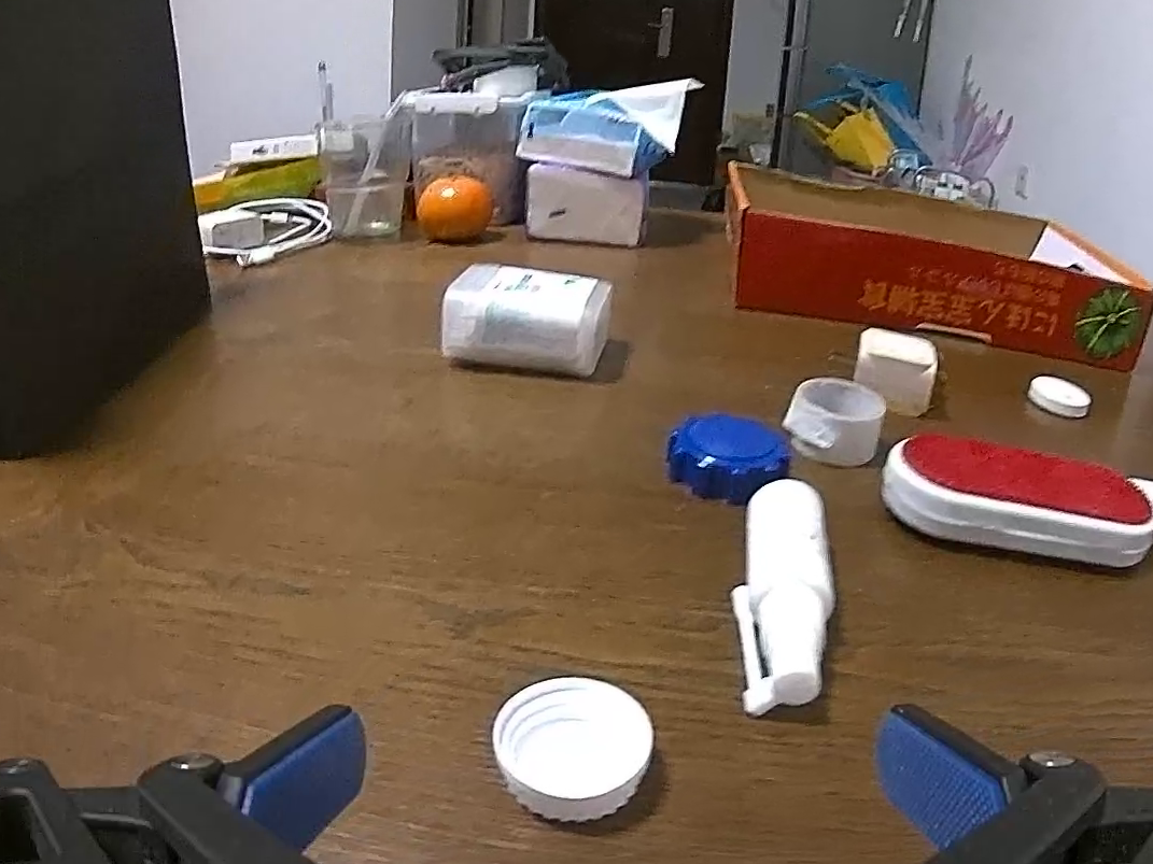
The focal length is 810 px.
To move the box located at <870, 255> to the centre of the picture, should it be slid left or right? left
One statement says the box located at <870, 255> is right of the image centre; another says it is left. Which should be accepted, the second or the first? the first
